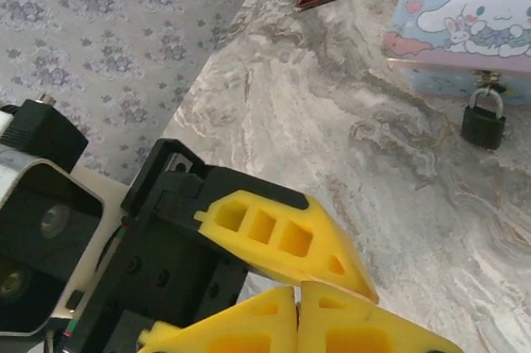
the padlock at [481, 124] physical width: 1.2 inches.
